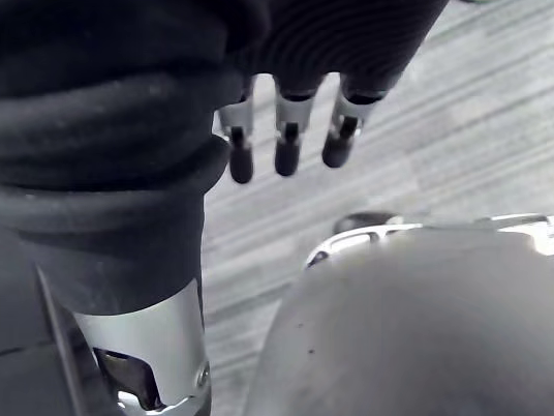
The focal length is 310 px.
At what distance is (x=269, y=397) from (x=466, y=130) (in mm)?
625

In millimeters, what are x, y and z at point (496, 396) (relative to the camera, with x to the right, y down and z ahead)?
(67, 57, 92)

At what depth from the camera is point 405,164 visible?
60.6 cm

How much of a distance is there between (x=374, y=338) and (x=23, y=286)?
46.9 centimetres

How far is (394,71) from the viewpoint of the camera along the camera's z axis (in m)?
0.099

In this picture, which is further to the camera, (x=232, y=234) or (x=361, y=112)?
(x=232, y=234)

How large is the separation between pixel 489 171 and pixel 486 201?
0.055 m

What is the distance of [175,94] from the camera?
4.9cm

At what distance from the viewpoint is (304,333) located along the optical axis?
0.144 m

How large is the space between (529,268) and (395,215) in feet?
1.508

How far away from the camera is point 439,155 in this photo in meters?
0.593

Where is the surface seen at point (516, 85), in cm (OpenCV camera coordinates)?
(43.5, -22.2, 58.4)

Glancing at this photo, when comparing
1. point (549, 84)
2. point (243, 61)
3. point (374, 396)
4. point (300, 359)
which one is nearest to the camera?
point (243, 61)

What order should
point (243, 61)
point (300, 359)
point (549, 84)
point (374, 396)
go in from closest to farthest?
point (243, 61) → point (374, 396) → point (300, 359) → point (549, 84)

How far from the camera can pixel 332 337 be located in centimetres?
13.5

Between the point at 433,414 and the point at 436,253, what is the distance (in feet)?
0.319

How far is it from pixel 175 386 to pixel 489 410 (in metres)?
0.091

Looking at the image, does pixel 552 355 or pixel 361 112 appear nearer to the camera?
pixel 552 355

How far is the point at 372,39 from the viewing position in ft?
0.273

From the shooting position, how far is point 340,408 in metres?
0.103

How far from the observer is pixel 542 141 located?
55.5 cm

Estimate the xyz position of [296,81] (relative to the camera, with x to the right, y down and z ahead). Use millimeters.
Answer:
(6, -38, 98)

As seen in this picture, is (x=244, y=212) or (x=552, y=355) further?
(x=244, y=212)
